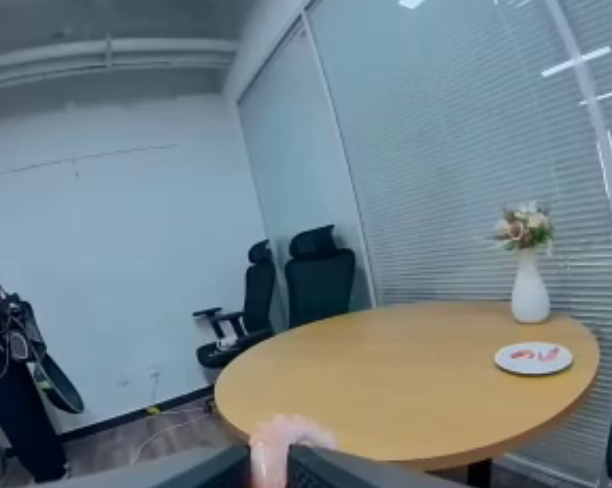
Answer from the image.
- Less than 3 m from the camera: is that where pixel (x=358, y=304) is?
- yes
- The plate at (x=534, y=357) or the white vase at (x=530, y=291), which one's closer? Answer in a sentence.
- Of the white vase at (x=530, y=291) and the plate at (x=534, y=357), the one in front from the camera's view is the plate.
- Pixel (x=90, y=414) is it farther from camera than the round wooden table at (x=404, y=380)?
- yes
- Guess how far pixel (x=353, y=166) is from the lens. Answer in a sentence.
- From the lens, pixel (x=353, y=166) is about 1.62 m away.
- Please tell me whether pixel (x=353, y=26) or pixel (x=508, y=472) is farther from the camera. Answer in a sentence.
- Of pixel (x=353, y=26) and pixel (x=508, y=472), the one farther from the camera is pixel (x=353, y=26).
- Tell me by how much pixel (x=147, y=321) is farther from the camera than pixel (x=466, y=281). Answer in a sentence.
- Subtracting the depth of pixel (x=466, y=281) from that of pixel (x=147, y=321) gives 1.03 m.
- how far is the round wooden table at (x=404, y=380) from the white vase at (x=530, y=291) in real life
Answer in a sentence.
- The distance separating the white vase at (x=530, y=291) and the round wooden table at (x=404, y=380) is roughly 0.44 m.
- Work out how far pixel (x=353, y=26) is from the plate at (x=534, y=357). Answer in a sentence.
- The straight-line distance between pixel (x=353, y=26) and the plate at (x=534, y=357) is 1.52 m.
